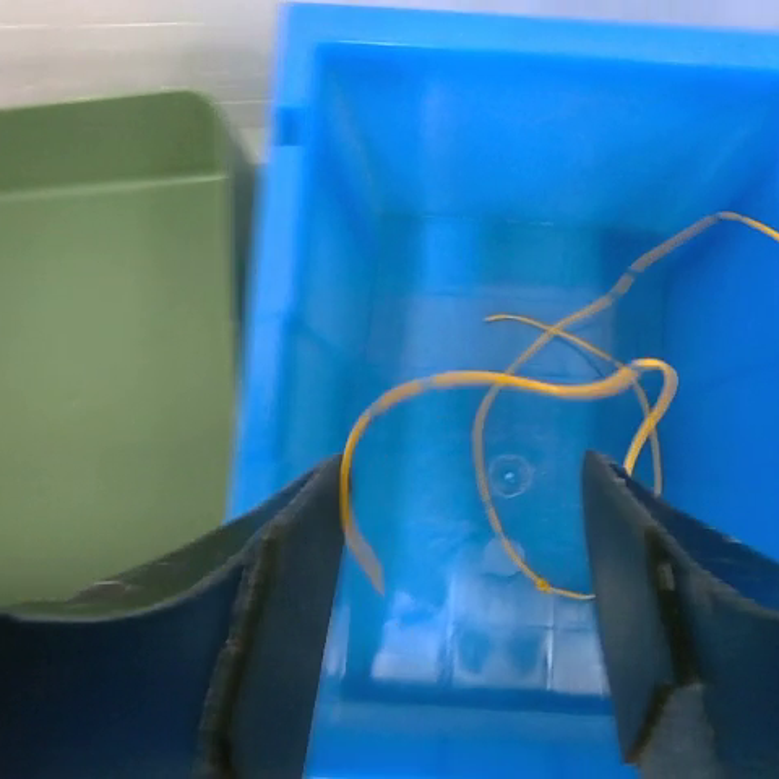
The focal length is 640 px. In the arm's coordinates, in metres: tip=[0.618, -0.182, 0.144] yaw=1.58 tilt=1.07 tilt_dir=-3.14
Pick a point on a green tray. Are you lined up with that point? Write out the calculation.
Green tray: at (96, 215)
Where the gripper would land if it went straight down: (465, 489)
Error right in the picture ≈ -0.163 m
Error up in the picture ≈ 0.121 m
Picture right, in the arm's axes = (cos(yaw), sin(yaw)) = (cos(1.58), sin(1.58)) = (-0.009, 1.000)
Picture up, in the arm's axes = (-sin(yaw), cos(yaw)) = (-1.000, -0.009)
Move = error right · picture right + error up · picture up = -0.163 · (-0.009, 1.000) + 0.121 · (-1.000, -0.009) = (-0.120, -0.164) m
Target = tip + move = (0.618, -0.182) + (-0.120, -0.164) = (0.498, -0.346) m
Distance to move = √((-0.120)² + (-0.164)²) = 0.203 m
Lined up (within 0.02 m)? 0.203 ≥ 0.02, so no
